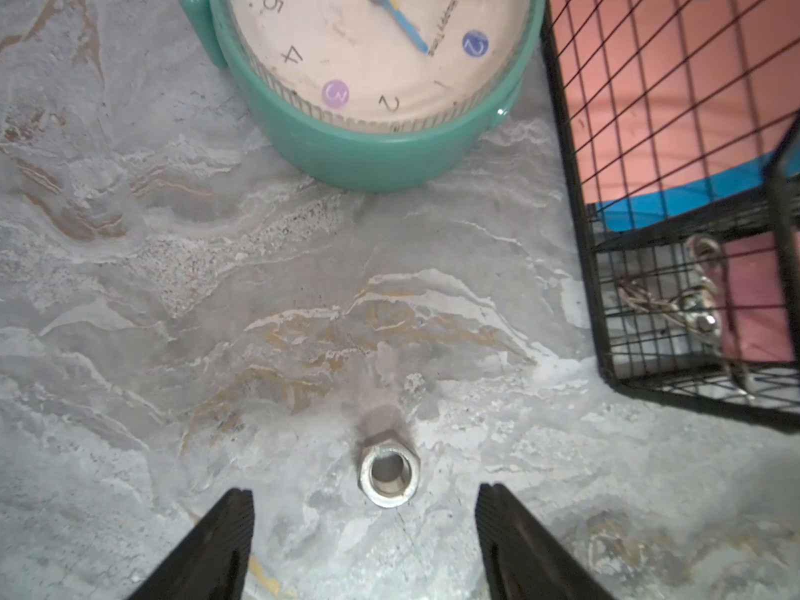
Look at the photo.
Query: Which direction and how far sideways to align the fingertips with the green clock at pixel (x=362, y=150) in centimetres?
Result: Left by 0.1 cm.
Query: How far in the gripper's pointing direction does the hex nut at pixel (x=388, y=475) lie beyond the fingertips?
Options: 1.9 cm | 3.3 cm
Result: 3.3 cm
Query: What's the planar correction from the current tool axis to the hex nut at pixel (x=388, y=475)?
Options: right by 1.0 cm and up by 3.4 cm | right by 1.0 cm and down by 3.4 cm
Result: right by 1.0 cm and down by 3.4 cm
